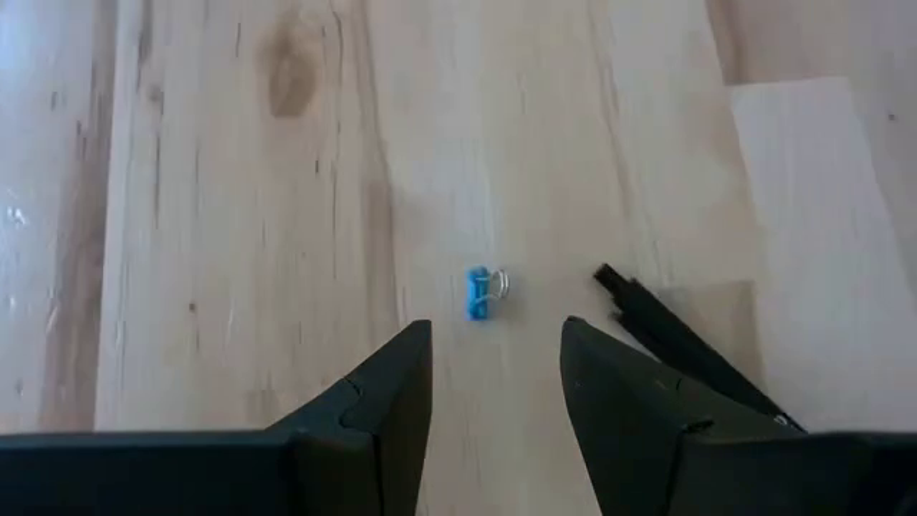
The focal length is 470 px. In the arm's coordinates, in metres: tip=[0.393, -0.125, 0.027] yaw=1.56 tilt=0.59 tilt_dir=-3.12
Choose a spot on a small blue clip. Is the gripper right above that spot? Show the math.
Small blue clip: pixel (482, 291)
Spot straight below the gripper: (497, 350)
Gap right in the picture ≈ -0.004 m
Gap up in the picture ≈ 0.019 m
Picture right, in the arm's axes = (cos(yaw), sin(yaw)) = (cos(1.56), sin(1.56)) = (0.011, 1.000)
Picture up, in the arm's axes = (-sin(yaw), cos(yaw)) = (-1.000, 0.011)
Move = gap right · picture right + gap up · picture up = -0.004 · (0.011, 1.000) + 0.019 · (-1.000, 0.011) = (-0.019, -0.004) m
New position = tip + move = (0.393, -0.125) + (-0.019, -0.004) = (0.374, -0.129) m
Length of the move = √((-0.019)² + (-0.004)²) = 0.019 m
Lined up (within 0.02 m)? 0.019 < 0.02, so yes
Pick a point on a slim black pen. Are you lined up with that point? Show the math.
Slim black pen: pixel (685, 351)
Spot straight below the gripper: (497, 350)
Gap right in the picture ≈ 0.058 m
Gap up in the picture ≈ 0.000 m
Picture right, in the arm's axes = (cos(yaw), sin(yaw)) = (cos(1.56), sin(1.56)) = (0.011, 1.000)
Picture up, in the arm's axes = (-sin(yaw), cos(yaw)) = (-1.000, 0.011)
Move = gap right · picture right + gap up · picture up = 0.058 · (0.011, 1.000) + 0.000 · (-1.000, 0.011) = (0.001, 0.058) m
New position = tip + move = (0.393, -0.125) + (0.001, 0.058) = (0.394, -0.067) m
Length of the move = √(0.001² + 0.058²) = 0.058 m
Lined up (within 0.02 m)? 0.058 ≥ 0.02, so no
